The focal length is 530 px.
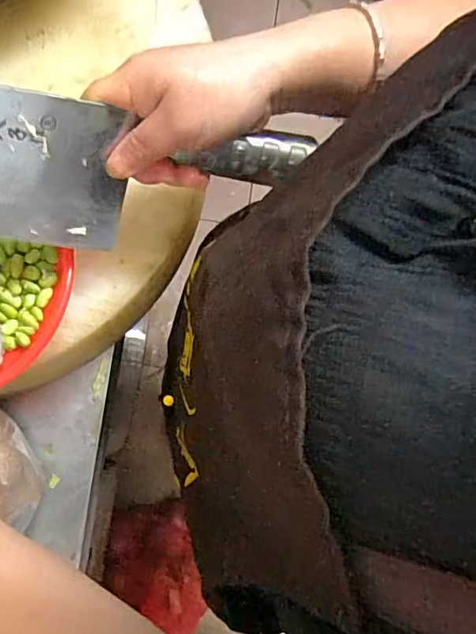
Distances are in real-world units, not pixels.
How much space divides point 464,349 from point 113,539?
3.185 feet

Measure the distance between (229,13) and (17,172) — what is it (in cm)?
152.8

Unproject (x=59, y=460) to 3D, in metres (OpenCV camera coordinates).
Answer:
(-0.161, 0.126, 0.442)

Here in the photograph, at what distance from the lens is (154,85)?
271mm

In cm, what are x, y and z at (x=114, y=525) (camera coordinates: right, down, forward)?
(-25.3, 40.8, 100.3)

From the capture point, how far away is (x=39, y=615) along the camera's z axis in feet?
0.780

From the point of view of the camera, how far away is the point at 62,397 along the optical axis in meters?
0.453

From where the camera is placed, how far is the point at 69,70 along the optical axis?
421 mm

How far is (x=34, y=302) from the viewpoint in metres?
0.357

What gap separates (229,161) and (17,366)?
19.1 centimetres

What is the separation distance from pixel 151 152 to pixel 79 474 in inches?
11.54

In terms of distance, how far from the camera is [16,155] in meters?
0.275

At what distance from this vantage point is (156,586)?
0.941 meters

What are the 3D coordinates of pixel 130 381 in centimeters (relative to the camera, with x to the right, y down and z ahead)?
(-27.1, 15.4, 123.0)

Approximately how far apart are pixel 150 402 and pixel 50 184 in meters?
0.994

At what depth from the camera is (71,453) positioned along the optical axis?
0.446 metres

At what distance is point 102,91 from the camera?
0.900 ft

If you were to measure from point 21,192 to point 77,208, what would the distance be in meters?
0.034
